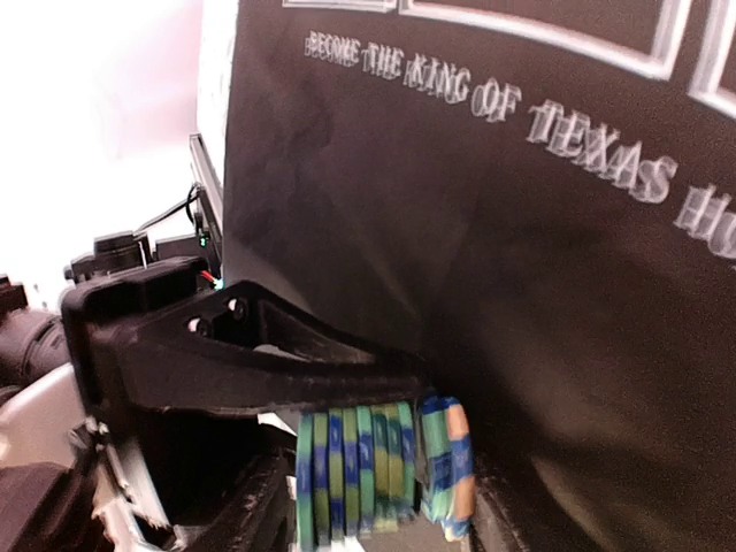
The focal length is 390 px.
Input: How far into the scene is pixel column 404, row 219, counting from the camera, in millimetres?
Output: About 109 millimetres from the camera.
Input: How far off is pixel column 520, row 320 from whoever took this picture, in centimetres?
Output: 8.1 centimetres from the camera.
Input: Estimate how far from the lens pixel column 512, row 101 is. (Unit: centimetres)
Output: Depth: 7.0 centimetres.
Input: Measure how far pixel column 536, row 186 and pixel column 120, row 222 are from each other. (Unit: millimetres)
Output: About 619 millimetres apart.
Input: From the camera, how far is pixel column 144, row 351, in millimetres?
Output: Approximately 83 millimetres.
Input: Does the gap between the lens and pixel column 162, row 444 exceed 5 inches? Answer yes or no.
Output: no
